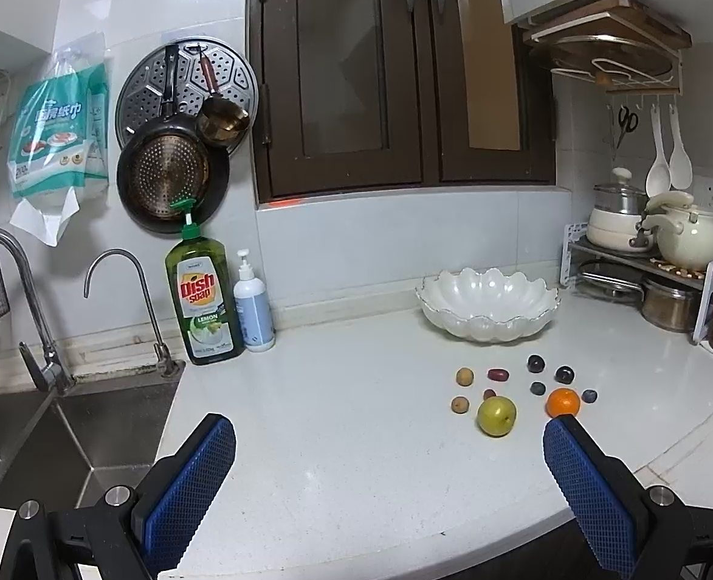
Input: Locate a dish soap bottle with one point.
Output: x=204, y=299
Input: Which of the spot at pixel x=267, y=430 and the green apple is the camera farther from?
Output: spot at pixel x=267, y=430
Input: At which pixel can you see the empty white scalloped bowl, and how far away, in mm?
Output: x=488, y=303, 774 millimetres
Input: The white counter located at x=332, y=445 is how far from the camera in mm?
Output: 427
